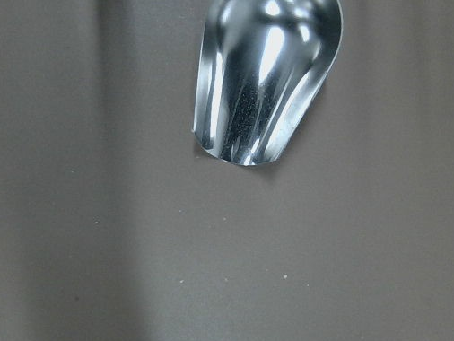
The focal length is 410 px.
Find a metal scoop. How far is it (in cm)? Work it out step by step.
Location: (266, 64)
Edge pixels: (200, 53), (327, 73)
Apparent size = √((327 - 200)² + (73 - 53)²) = 129 px
Real size ≈ 9.5 cm
Distance = focal length · real size / apparent size = 410 · 9.5 / 129 = 30.2 cm
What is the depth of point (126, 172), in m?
0.325
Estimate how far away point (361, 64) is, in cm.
33.2
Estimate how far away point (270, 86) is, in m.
0.305
